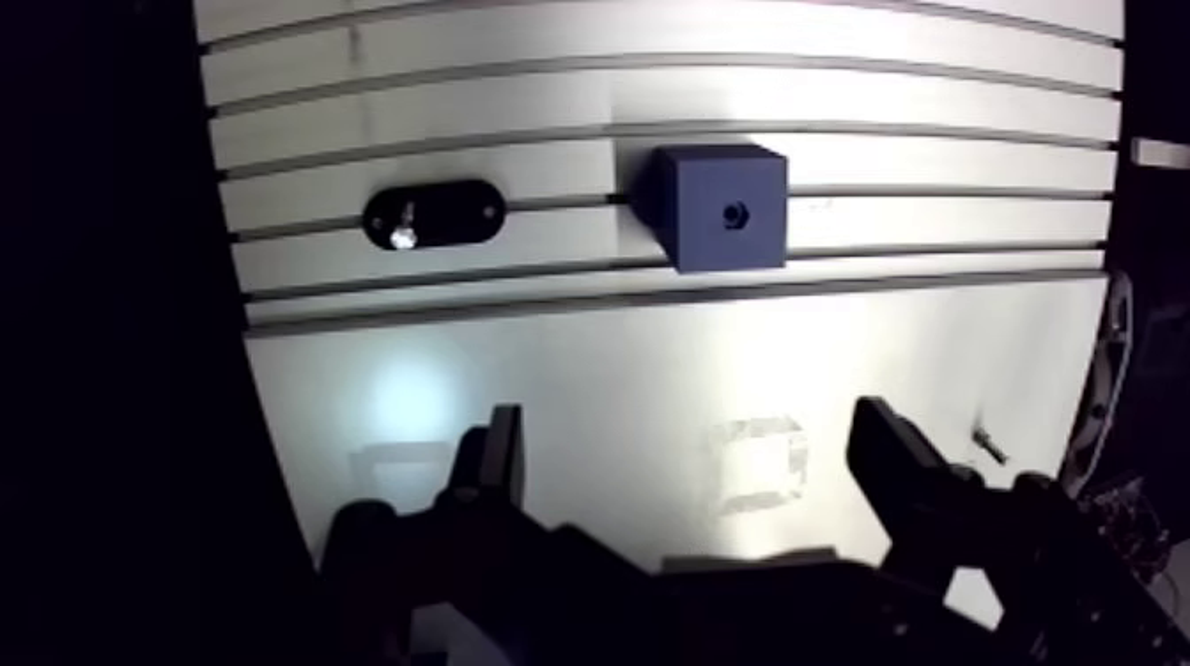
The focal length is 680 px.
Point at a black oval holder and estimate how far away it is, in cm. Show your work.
Position in the image: (436, 215)
Opposite edges: (361, 220), (508, 208)
Size in pixels = √((508 - 361)² + (220 - 208)²) = 147 px
True size ≈ 10.7 cm
Distance = focal length × true size / size in pixels = 680 × 10.7 / 147 = 49.5 cm
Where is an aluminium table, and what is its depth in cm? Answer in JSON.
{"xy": [585, 408], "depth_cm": 53.8}
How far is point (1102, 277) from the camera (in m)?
0.514
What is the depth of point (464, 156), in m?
0.466
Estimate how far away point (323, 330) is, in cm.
50.1
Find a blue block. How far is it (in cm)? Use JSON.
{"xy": [718, 209], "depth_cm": 41.9}
